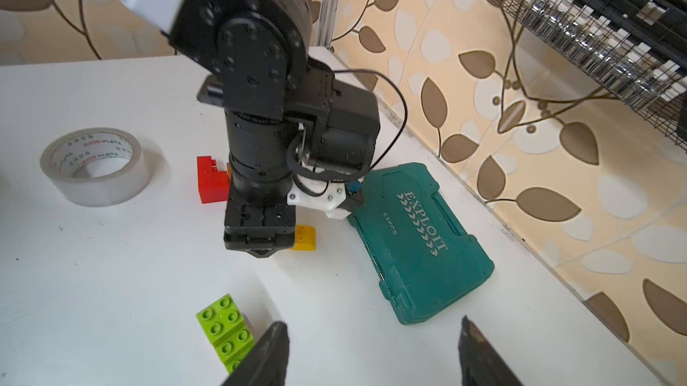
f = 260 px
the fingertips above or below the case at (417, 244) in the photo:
below
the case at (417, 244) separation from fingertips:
0.334 metres
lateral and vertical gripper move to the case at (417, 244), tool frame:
right by 0.068 metres, down by 0.172 metres
